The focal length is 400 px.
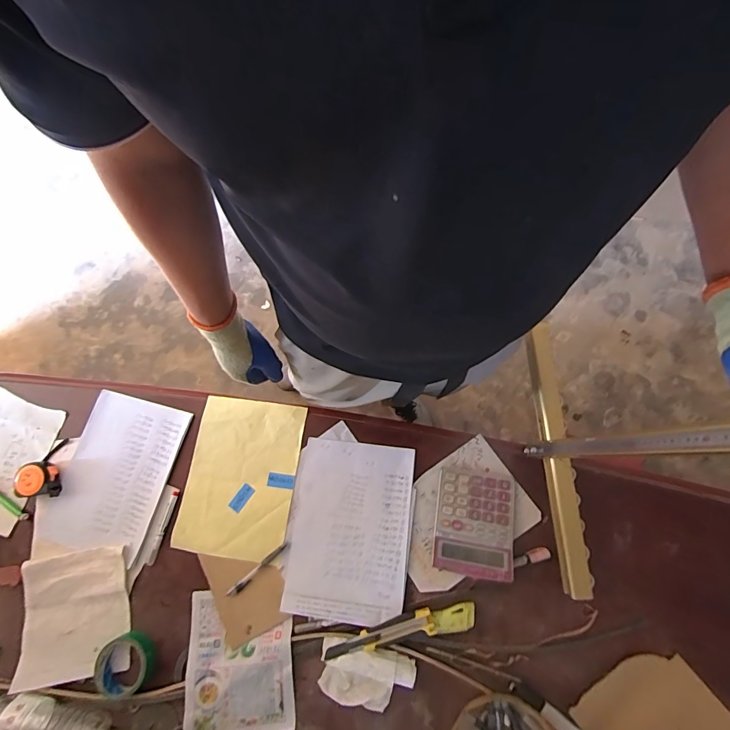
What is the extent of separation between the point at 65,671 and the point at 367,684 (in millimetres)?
508

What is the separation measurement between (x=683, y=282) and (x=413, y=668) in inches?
59.85

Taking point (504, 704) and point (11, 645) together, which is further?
point (11, 645)

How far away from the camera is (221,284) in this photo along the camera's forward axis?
49.5 centimetres

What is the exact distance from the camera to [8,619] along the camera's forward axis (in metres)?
0.731

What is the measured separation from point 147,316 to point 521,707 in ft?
5.154

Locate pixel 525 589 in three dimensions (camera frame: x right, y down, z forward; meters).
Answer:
(0.277, 0.388, 0.691)

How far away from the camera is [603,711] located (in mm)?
627

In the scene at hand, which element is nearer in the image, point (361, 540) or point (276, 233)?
point (276, 233)

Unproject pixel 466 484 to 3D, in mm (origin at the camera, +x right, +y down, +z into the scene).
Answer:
(185, 218, 731)

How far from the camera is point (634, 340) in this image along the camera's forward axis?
1.375 m

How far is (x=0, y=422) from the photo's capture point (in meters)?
0.835

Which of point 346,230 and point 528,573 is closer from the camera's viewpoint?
point 346,230

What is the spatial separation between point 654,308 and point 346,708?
150.6 centimetres

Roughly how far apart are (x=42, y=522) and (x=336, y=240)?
883 millimetres

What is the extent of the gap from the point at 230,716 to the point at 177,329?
1190 millimetres

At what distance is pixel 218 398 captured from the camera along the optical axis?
823 millimetres

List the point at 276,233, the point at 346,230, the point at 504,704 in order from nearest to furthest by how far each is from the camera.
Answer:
the point at 346,230, the point at 276,233, the point at 504,704

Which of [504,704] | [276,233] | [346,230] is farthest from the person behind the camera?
[504,704]

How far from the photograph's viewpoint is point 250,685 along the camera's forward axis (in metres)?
0.665

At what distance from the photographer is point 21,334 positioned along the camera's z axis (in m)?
1.507

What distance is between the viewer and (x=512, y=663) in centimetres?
66.2

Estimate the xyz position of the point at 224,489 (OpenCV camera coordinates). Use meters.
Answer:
(-0.267, 0.237, 0.763)
